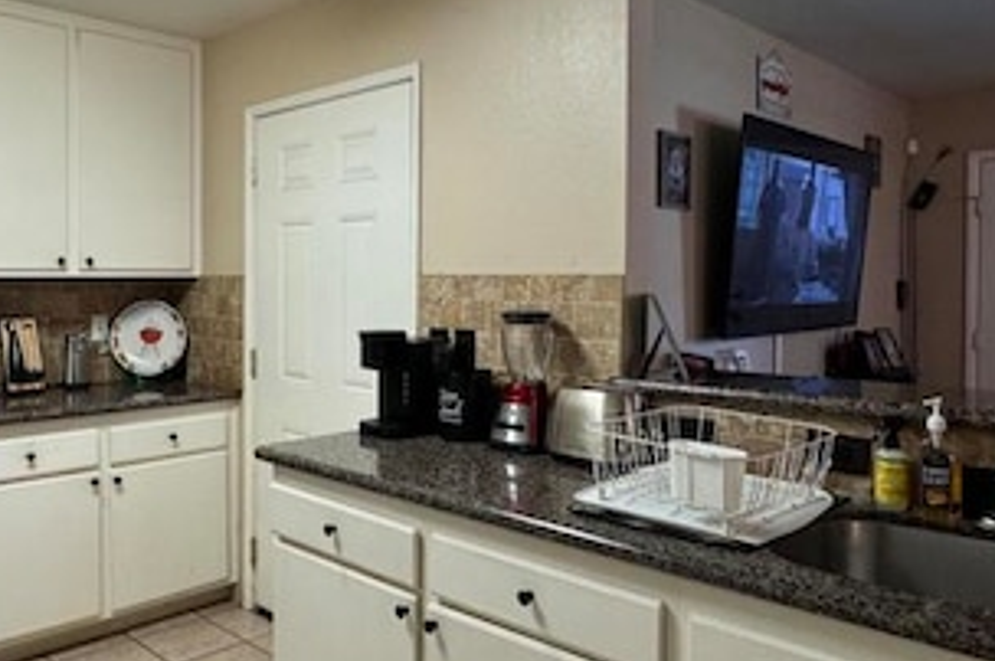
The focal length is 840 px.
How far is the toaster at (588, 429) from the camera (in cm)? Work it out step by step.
Endpoints: (589, 384), (589, 468)
True size ≈ 20.2 cm
Size in pixels = 468 - 384 = 84 px
Depth = focal length · true size / size in pixels = 840 · 20.2 / 84 = 202.0 cm
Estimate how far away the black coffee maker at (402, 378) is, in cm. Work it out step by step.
Endpoints: (397, 330), (397, 438)
True size ≈ 30.3 cm
Size in pixels = 438 - 330 = 108 px
Depth = focal length · true size / size in pixels = 840 · 30.3 / 108 = 235.7 cm
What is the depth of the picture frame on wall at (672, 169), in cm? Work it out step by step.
Endpoints: (674, 130), (674, 210)
True size ≈ 28.2 cm
Size in pixels = 210 - 130 = 80 px
Depth = focal length · true size / size in pixels = 840 · 28.2 / 80 = 296.1 cm
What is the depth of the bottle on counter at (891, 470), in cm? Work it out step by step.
Endpoints: (891, 414), (891, 511)
True size ≈ 19.3 cm
Size in pixels = 511 - 414 = 97 px
Depth = focal length · true size / size in pixels = 840 · 19.3 / 97 = 167.1 cm
